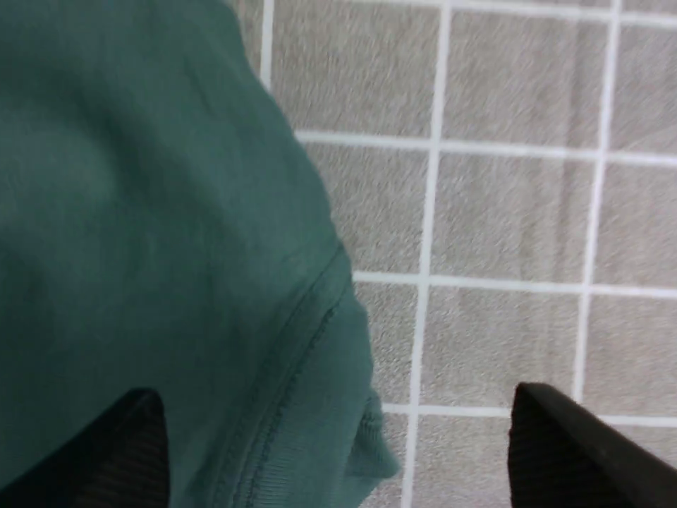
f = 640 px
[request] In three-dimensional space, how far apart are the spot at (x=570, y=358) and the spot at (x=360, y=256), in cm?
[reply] 6.8 cm.
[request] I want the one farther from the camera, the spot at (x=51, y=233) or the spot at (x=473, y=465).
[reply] The spot at (x=473, y=465).
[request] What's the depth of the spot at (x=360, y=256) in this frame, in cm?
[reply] 17.4 cm.
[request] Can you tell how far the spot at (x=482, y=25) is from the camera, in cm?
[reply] 17.2 cm.
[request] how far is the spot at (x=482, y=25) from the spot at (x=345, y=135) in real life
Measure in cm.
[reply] 4.6 cm.
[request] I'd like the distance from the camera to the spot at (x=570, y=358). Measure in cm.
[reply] 18.5 cm.
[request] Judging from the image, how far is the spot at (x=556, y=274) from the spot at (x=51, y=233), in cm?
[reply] 13.5 cm.
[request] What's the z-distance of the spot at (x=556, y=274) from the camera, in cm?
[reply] 18.1 cm.
